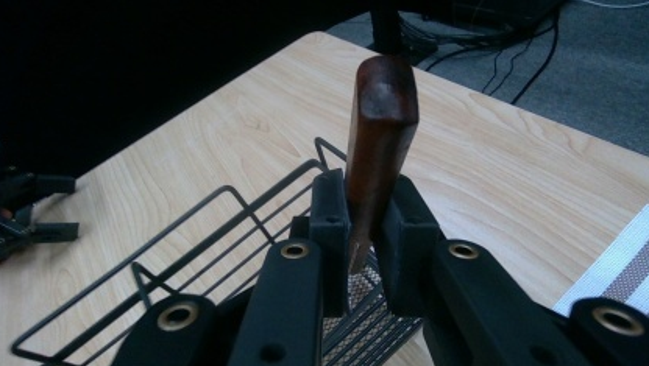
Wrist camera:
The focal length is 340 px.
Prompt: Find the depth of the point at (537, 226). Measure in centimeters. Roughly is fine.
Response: Seen from the camera, the point at (537, 226) lies at a depth of 27 cm.

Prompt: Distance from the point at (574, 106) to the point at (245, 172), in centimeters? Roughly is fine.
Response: The actual distance between the point at (245, 172) and the point at (574, 106) is close to 120 cm.

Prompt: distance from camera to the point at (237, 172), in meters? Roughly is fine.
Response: Along the camera's viewing axis, the point at (237, 172) is 0.40 m out.

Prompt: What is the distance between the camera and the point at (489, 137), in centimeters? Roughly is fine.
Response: The camera sees the point at (489, 137) at a depth of 33 cm.

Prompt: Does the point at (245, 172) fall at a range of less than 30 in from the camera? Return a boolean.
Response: true

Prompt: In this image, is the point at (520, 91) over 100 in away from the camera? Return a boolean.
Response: false

